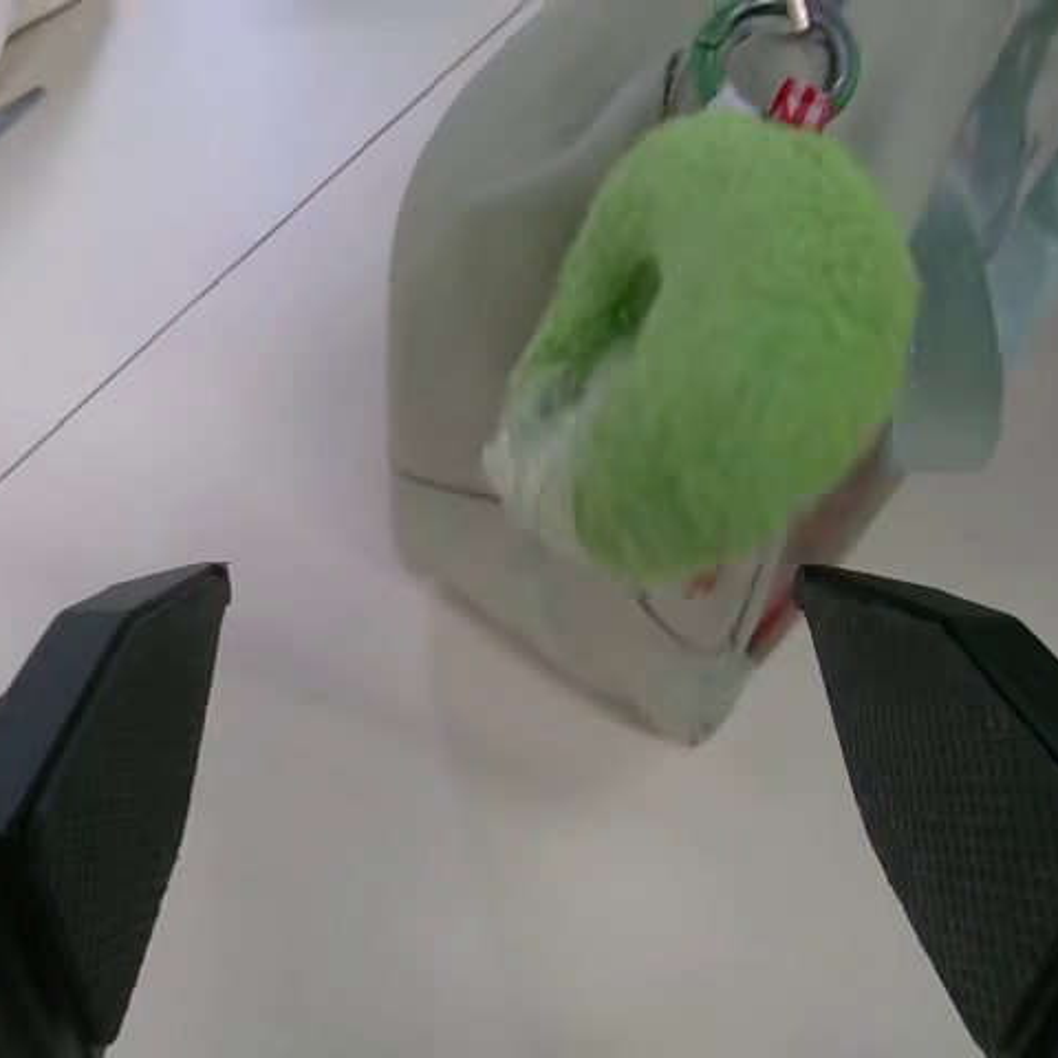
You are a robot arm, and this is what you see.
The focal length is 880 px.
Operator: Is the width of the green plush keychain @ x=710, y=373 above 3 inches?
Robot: No.
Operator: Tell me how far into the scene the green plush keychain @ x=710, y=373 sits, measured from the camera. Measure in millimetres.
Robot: 75 millimetres.
